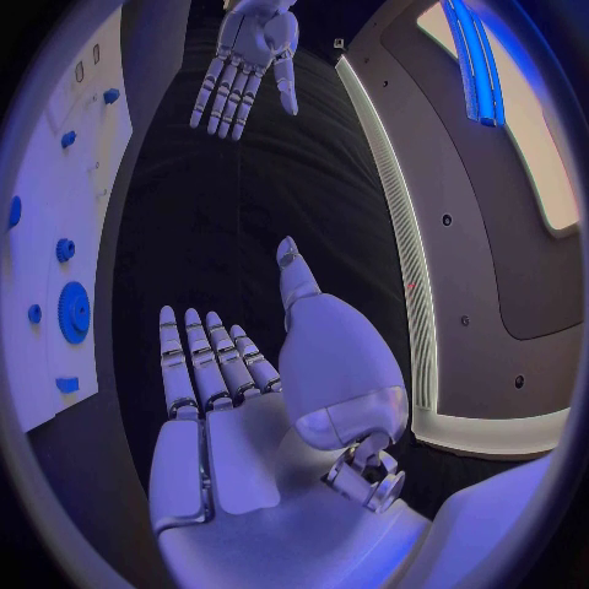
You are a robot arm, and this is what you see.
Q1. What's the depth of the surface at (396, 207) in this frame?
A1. 120.4 centimeters

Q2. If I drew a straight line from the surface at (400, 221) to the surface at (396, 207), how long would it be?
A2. 11.0 centimeters

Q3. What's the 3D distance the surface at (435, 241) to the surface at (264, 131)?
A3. 134.6 centimeters

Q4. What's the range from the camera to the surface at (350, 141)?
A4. 118.9 centimeters

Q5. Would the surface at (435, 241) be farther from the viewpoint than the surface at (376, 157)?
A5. no

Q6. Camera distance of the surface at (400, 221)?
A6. 118.4 centimeters

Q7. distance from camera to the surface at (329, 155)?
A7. 100.1 centimeters

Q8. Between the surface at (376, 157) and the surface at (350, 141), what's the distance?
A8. 35.1 centimeters

